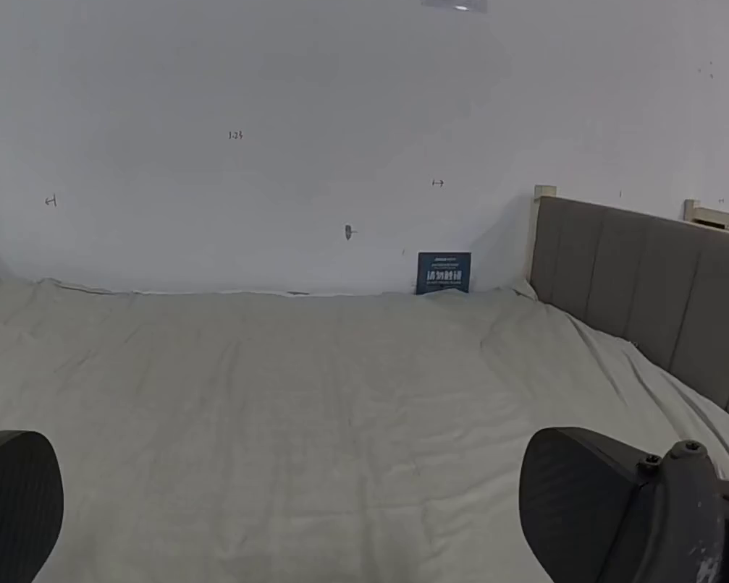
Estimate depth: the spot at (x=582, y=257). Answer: 96.1 cm
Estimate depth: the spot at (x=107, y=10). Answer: 88.4 cm
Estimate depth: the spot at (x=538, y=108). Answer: 119.8 cm
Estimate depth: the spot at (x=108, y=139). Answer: 101.9 cm
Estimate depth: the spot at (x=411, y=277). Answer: 129.0 cm
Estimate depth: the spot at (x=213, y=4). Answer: 94.7 cm
